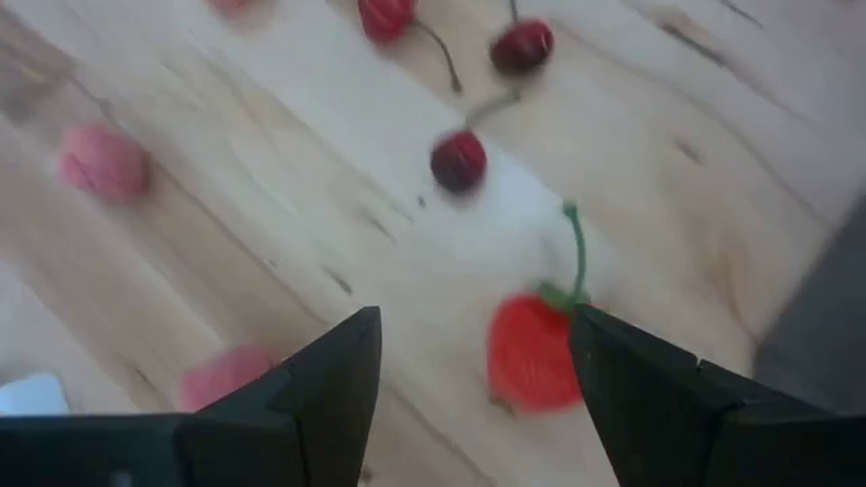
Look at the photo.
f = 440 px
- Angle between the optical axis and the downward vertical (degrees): 8
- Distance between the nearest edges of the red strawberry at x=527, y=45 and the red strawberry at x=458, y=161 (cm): 3
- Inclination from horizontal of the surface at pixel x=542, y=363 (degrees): 14
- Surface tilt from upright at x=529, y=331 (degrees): 78
